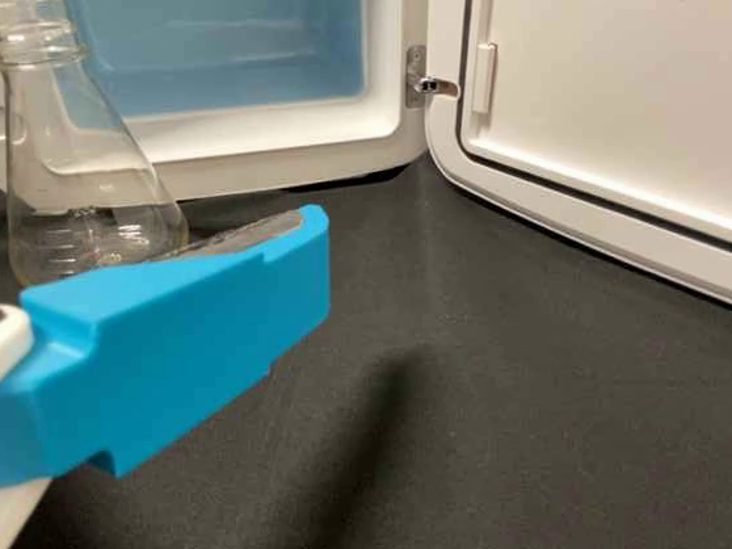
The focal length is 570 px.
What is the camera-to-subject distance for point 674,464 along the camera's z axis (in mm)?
170

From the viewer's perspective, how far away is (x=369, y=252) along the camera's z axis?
28.1 cm

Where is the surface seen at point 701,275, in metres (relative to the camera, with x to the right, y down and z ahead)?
(0.127, 0.000, 0.223)

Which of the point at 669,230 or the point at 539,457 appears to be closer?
the point at 539,457

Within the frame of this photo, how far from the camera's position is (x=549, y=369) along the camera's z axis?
8.11 inches

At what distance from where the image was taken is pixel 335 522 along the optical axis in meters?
0.161

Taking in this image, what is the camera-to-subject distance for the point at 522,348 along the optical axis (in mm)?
216

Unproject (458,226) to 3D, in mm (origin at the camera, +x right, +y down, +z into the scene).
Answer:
(48, -25, 296)

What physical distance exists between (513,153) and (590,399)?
147 millimetres

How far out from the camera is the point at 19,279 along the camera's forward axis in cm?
26.3

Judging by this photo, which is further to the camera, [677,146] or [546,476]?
[677,146]

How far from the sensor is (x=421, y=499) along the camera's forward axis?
16.5 centimetres

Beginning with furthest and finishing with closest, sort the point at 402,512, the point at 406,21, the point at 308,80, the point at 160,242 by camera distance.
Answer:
1. the point at 308,80
2. the point at 406,21
3. the point at 160,242
4. the point at 402,512

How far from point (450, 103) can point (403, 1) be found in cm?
6.0

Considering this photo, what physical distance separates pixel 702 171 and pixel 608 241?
0.047 metres

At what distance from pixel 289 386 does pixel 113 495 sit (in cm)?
6.6

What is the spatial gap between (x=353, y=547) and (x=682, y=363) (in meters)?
0.130

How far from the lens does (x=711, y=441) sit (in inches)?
6.90

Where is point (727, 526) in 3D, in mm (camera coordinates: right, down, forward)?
(94, 65, 153)

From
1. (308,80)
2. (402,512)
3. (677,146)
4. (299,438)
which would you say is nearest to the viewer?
(402,512)

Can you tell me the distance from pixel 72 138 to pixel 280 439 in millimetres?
156

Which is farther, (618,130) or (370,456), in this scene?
(618,130)

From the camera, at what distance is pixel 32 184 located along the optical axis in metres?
0.240
